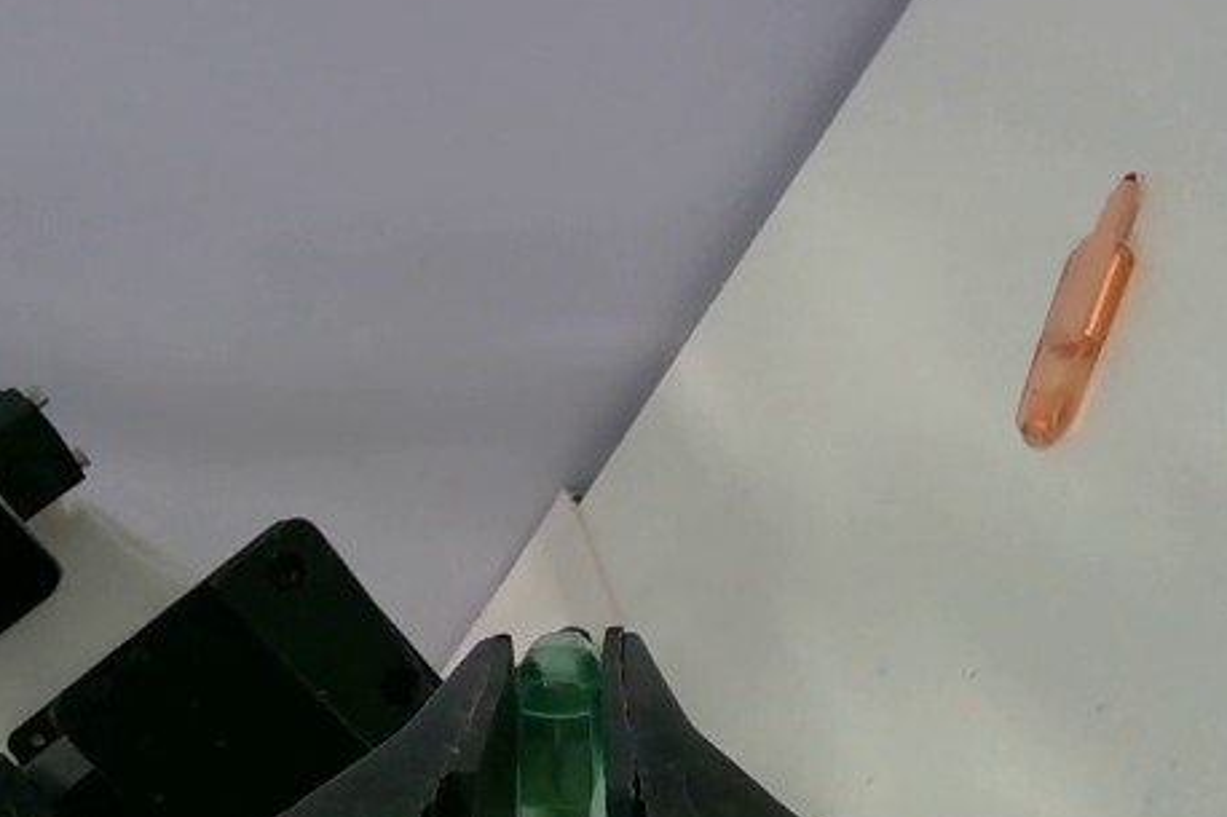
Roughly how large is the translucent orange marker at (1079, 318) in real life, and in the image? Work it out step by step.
Actual span ≈ 11.8 cm
Edges: (1032, 445), (1134, 172)
Span in the image = √((1134 − 1032)² + (445 − 172)²) = 291 px
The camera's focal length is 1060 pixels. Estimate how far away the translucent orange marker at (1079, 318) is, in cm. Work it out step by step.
Distance = focal length × actual span ÷ span in the image = 1060 × 11.8 ÷ 291 = 43.0 cm
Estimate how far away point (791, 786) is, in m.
0.468
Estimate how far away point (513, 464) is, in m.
0.788
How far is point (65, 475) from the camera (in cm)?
21.6
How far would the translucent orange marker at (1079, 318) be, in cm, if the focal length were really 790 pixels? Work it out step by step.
Distance = focal length × actual span ÷ span in the image = 790 × 11.8 ÷ 291 = 32.0 cm
